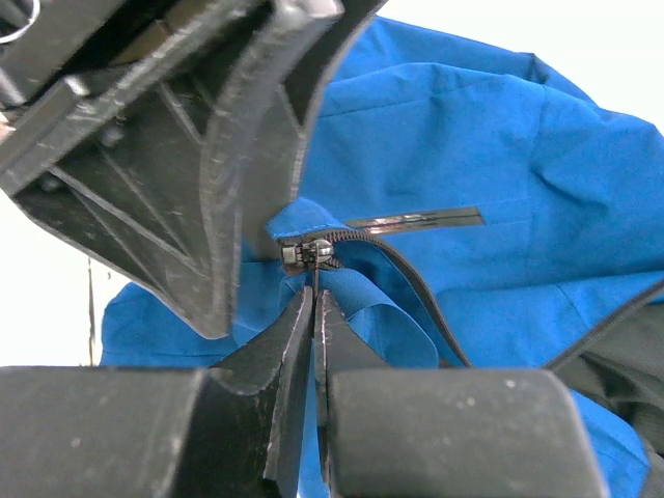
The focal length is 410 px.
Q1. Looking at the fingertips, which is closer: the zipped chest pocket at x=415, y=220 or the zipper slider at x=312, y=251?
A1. That would be the zipper slider.

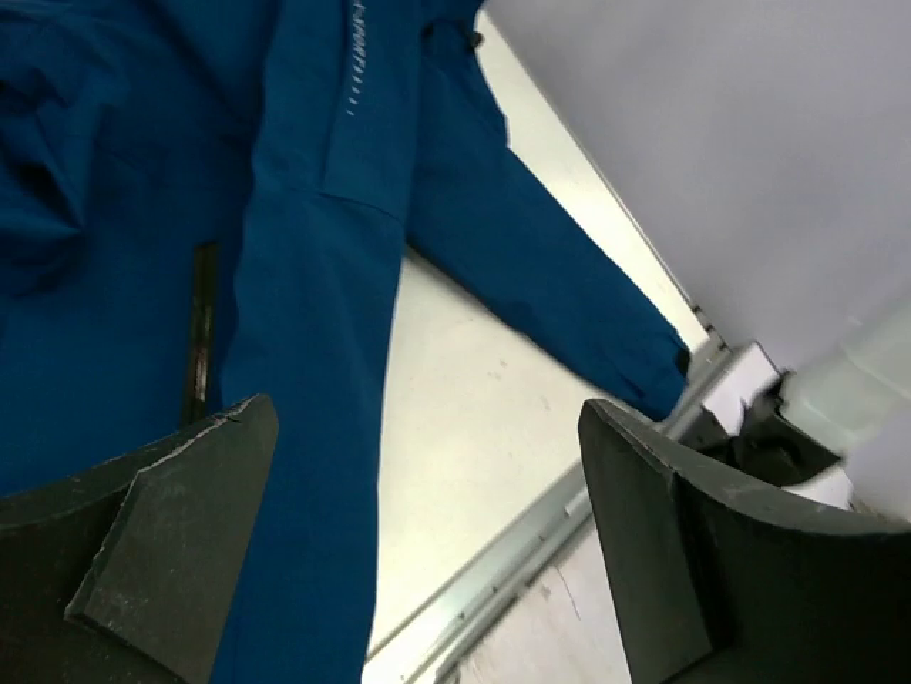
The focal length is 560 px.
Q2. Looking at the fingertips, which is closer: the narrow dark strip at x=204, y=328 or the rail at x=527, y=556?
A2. That would be the narrow dark strip.

